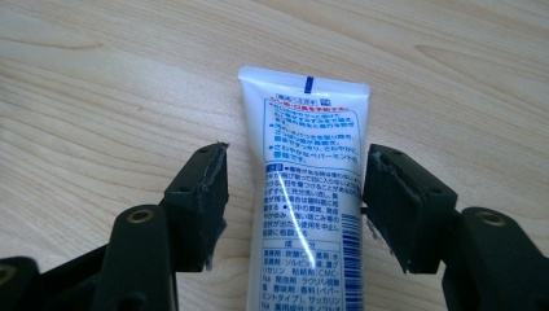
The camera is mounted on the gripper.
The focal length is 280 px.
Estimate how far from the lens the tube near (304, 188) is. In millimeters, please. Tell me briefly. 95 mm or so.
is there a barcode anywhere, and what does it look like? yes, there's a dark blue striped barcode along the right side of the tube.
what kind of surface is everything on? a light wood-grain surface
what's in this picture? a white tube covered in blue japanese text sits between two black gripper fingers on a wood-grain surface.
